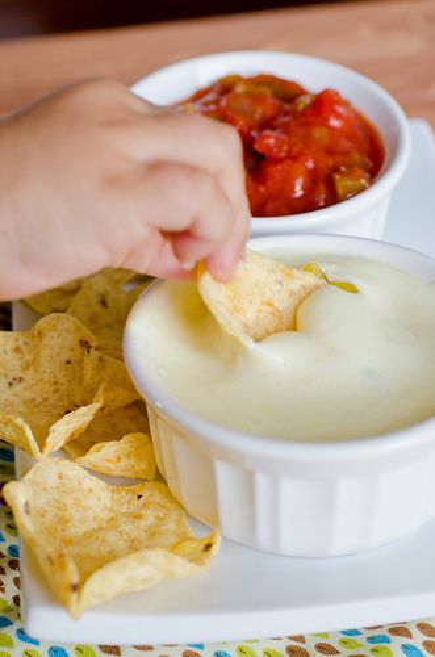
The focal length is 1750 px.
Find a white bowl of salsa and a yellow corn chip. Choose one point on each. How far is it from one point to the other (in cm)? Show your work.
White bowl of salsa: at (298, 137), depth ≈ 63.5 cm
Yellow corn chip: at (258, 297), depth ≈ 54.0 cm
Offset in the image plane ≈ 6.2 cm
Depth offset = 63.5 - 54.0 = 9.5 cm
Straight-line distance = √(offset in the image plane² + depth offset²) = √(6.2² + 9.5²) = 11.3 cm
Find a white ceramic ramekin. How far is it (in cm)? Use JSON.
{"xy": [312, 79], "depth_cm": 69.8}
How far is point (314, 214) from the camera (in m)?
0.606
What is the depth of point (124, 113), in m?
0.495
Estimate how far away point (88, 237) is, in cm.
48.8
